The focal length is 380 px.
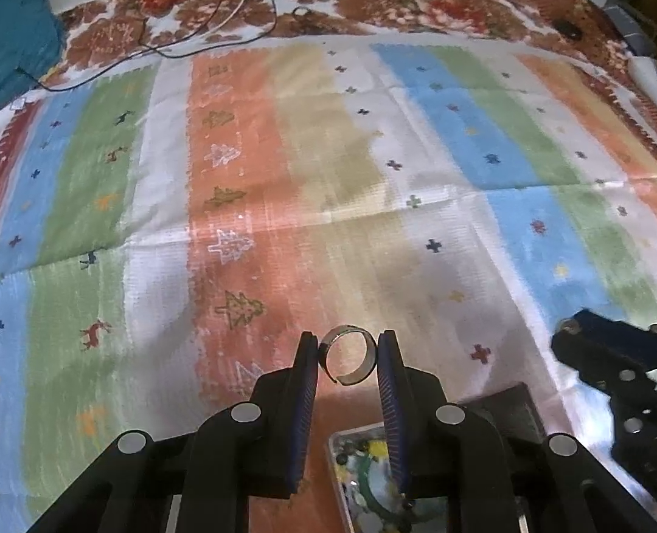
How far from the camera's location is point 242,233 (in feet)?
1.156

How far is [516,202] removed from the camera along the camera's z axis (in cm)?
39.5

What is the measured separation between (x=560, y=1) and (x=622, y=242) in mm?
907

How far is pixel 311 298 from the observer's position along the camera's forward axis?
0.323 metres

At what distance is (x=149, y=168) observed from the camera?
39.4 centimetres

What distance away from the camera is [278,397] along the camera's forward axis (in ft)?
0.293

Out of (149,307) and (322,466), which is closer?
(322,466)

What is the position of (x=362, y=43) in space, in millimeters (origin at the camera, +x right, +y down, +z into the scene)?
(59, -407, 594)

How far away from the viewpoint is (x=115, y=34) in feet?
1.888

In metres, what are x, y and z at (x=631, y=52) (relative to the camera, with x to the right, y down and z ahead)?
(0.916, -0.648, 0.713)

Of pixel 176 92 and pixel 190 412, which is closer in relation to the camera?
pixel 190 412

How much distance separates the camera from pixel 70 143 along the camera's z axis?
41.5cm

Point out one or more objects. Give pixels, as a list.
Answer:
- plain metal band ring [347,355]

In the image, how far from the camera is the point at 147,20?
0.601m

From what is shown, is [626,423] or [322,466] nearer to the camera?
[626,423]

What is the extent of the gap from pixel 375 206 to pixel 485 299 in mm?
144

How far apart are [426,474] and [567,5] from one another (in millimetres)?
1265

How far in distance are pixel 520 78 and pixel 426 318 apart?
1.855 feet
